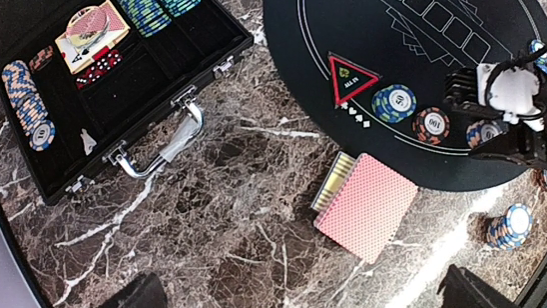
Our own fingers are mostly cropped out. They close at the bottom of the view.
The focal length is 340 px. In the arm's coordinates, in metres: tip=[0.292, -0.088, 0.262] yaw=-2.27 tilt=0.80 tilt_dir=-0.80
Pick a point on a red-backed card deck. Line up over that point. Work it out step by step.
Red-backed card deck: at (369, 205)
Spot straight below the gripper: (277, 259)
Gap right in the picture ≈ 0.086 m
Gap up in the picture ≈ 0.050 m
Picture right, in the arm's axes = (cos(yaw), sin(yaw)) = (cos(-2.27), sin(-2.27)) = (-0.644, -0.765)
Picture up, in the arm's axes = (-sin(yaw), cos(yaw)) = (0.765, -0.644)
Move = gap right · picture right + gap up · picture up = 0.086 · (-0.644, -0.765) + 0.050 · (0.765, -0.644) = (-0.017, -0.098) m
Goal = tip + move = (0.292, -0.088) + (-0.017, -0.098) = (0.275, -0.186) m
Distance to move = √((-0.017)² + (-0.098)²) = 0.099 m
Lined up before the move (within 0.02 m)? 0.099 ≥ 0.02, so no
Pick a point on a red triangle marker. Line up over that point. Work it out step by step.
Red triangle marker: at (351, 80)
Spot straight below the gripper: (277, 259)
Gap right in the picture ≈ 0.084 m
Gap up in the picture ≈ 0.195 m
Picture right, in the arm's axes = (cos(yaw), sin(yaw)) = (cos(-2.27), sin(-2.27)) = (-0.644, -0.765)
Picture up, in the arm's axes = (-sin(yaw), cos(yaw)) = (0.765, -0.644)
Move = gap right · picture right + gap up · picture up = 0.084 · (-0.644, -0.765) + 0.195 · (0.765, -0.644) = (0.095, -0.190) m
Goal = tip + move = (0.292, -0.088) + (0.095, -0.190) = (0.387, -0.278) m
Distance to move = √(0.095² + (-0.190)²) = 0.212 m
Lined up before the move (within 0.02 m)? 0.212 ≥ 0.02, so no
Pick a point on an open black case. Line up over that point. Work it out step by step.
Open black case: at (95, 62)
Spot straight below the gripper: (277, 259)
Gap right in the picture ≈ -0.221 m
Gap up in the picture ≈ 0.207 m
Picture right, in the arm's axes = (cos(yaw), sin(yaw)) = (cos(-2.27), sin(-2.27)) = (-0.644, -0.765)
Picture up, in the arm's axes = (-sin(yaw), cos(yaw)) = (0.765, -0.644)
Move = gap right · picture right + gap up · picture up = -0.221 · (-0.644, -0.765) + 0.207 · (0.765, -0.644) = (0.301, 0.036) m
Goal = tip + move = (0.292, -0.088) + (0.301, 0.036) = (0.593, -0.052) m
Distance to move = √(0.301² + 0.036²) = 0.303 m
Lined up before the move (within 0.02 m)? 0.303 ≥ 0.02, so no
